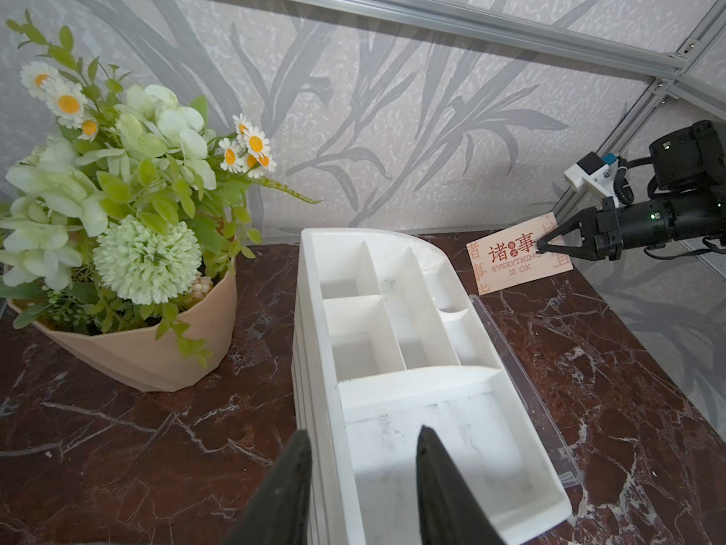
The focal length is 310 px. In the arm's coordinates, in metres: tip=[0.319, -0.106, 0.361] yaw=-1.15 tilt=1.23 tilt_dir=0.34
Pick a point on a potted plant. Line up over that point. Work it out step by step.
Potted plant: at (121, 233)
Spot straight below the gripper: (296, 539)
Gap right in the image ~ -0.150 m
Gap up in the image ~ 0.128 m
Image right, in the arm's axes = (cos(yaw), sin(yaw)) = (cos(-1.15), sin(-1.15)) = (0.408, -0.913)
Image up, in the arm's axes = (-sin(yaw), cos(yaw)) = (0.913, 0.408)
Move = gap right * image right + gap up * image up = -0.150 * (0.408, -0.913) + 0.128 * (0.913, 0.408) = (0.056, 0.189) m
New position = tip + move = (0.319, -0.106) + (0.056, 0.189) = (0.375, 0.083) m
Length of the move = sqrt(0.056**2 + 0.189**2) = 0.197 m
Lined up already (within 0.02 m)? 0.197 >= 0.02, so no
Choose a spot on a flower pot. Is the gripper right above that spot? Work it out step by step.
Flower pot: at (143, 362)
Spot straight below the gripper: (296, 539)
Gap right in the image ~ -0.178 m
Gap up in the image ~ 0.120 m
Image right, in the arm's axes = (cos(yaw), sin(yaw)) = (cos(-1.15), sin(-1.15)) = (0.408, -0.913)
Image up, in the arm's axes = (-sin(yaw), cos(yaw)) = (0.913, 0.408)
Move = gap right * image right + gap up * image up = -0.178 * (0.408, -0.913) + 0.120 * (0.913, 0.408) = (0.037, 0.211) m
New position = tip + move = (0.319, -0.106) + (0.037, 0.211) = (0.356, 0.105) m
Length of the move = sqrt(0.037**2 + 0.211**2) = 0.214 m
Lined up (within 0.02 m)? 0.214 >= 0.02, so no
